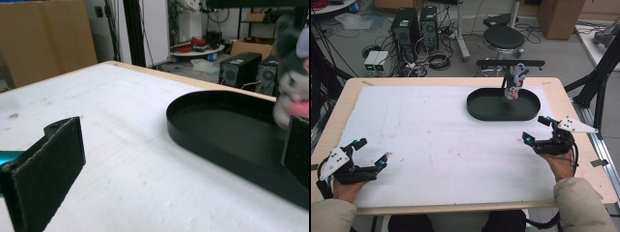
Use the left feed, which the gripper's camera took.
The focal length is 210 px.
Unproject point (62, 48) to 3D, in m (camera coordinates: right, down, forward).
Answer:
(-0.825, -0.602, 1.897)

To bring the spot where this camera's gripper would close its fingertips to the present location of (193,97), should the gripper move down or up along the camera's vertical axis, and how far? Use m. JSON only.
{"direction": "up", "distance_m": 0.042}

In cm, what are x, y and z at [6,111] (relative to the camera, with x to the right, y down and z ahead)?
(-33.1, -1.0, 47.4)

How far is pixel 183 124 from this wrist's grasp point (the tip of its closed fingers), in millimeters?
246

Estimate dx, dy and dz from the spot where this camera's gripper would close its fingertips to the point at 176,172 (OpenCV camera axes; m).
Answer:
(0.015, 0.064, 0.148)

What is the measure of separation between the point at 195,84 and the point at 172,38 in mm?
2660

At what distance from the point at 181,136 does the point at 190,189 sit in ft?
0.25

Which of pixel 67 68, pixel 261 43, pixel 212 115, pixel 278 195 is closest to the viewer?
pixel 278 195

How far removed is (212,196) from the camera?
0.22m

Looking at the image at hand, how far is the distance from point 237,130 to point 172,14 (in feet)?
9.66

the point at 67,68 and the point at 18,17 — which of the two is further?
the point at 67,68

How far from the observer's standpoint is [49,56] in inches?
73.76

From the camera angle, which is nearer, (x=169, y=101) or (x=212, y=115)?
(x=212, y=115)

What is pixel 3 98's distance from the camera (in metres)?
0.56

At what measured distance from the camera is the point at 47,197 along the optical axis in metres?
0.07

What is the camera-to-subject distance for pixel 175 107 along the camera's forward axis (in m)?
0.37

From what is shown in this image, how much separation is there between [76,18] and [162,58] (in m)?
1.19

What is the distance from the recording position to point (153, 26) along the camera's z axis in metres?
2.51

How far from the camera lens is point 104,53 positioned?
2.45 meters

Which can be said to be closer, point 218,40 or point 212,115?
point 212,115

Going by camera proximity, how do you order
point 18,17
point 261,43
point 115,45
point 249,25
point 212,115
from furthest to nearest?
1. point 249,25
2. point 261,43
3. point 18,17
4. point 115,45
5. point 212,115

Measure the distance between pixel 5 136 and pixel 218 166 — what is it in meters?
0.37

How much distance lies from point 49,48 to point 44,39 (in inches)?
3.05

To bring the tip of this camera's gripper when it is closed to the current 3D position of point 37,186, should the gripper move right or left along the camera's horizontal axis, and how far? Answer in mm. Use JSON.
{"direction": "left", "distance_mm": 45}

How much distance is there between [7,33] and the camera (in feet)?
5.44

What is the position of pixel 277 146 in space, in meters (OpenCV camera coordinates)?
(0.168, 0.042, 0.281)

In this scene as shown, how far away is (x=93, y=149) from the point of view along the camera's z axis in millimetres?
320
